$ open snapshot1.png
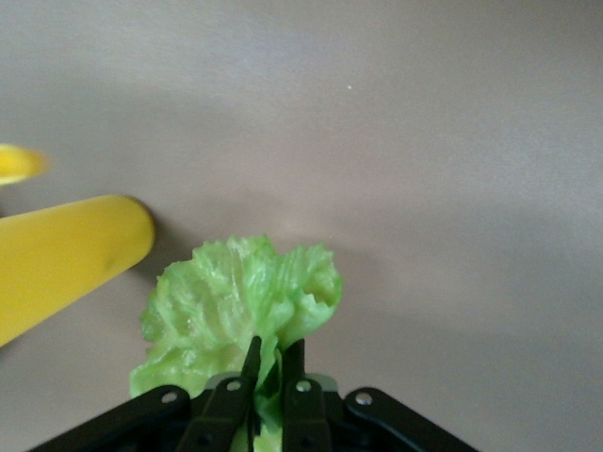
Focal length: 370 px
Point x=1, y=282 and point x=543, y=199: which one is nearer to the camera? point x=1, y=282
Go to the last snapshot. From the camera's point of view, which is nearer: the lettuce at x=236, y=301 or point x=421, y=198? lettuce at x=236, y=301
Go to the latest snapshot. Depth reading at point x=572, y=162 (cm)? 19.3
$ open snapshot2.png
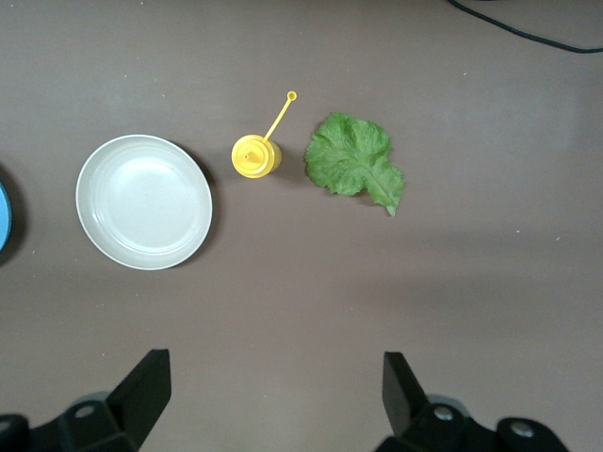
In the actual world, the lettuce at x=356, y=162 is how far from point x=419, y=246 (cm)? 16.5
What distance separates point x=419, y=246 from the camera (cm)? 56.3
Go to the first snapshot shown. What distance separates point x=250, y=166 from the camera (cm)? 20.9
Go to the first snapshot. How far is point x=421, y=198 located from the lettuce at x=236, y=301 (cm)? 11.8
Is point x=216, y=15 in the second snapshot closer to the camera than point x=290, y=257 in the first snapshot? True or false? false
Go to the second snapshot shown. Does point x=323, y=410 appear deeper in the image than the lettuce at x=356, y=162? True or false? true
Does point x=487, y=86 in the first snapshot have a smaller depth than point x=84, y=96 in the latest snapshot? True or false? true
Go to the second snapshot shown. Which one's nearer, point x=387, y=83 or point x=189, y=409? point x=387, y=83
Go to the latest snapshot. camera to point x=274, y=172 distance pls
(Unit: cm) 54.3
